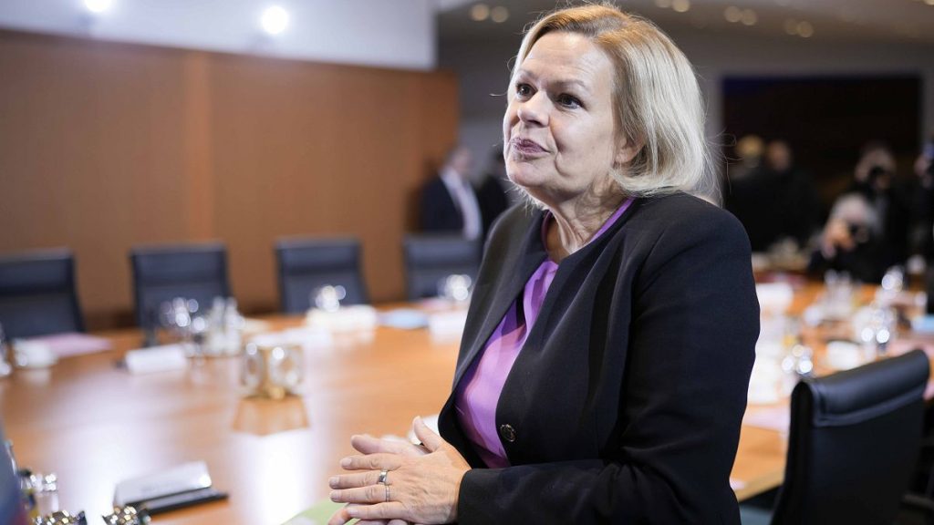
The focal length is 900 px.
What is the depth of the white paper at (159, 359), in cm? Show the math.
Endpoints: (123, 363), (186, 355)
Actual span ≈ 20.8 cm
Span in pixels = √((186 - 123)² + (363 - 355)²) = 64 px
Depth = focal length × actual span / span in pixels = 900 × 20.8 / 64 = 292.5 cm
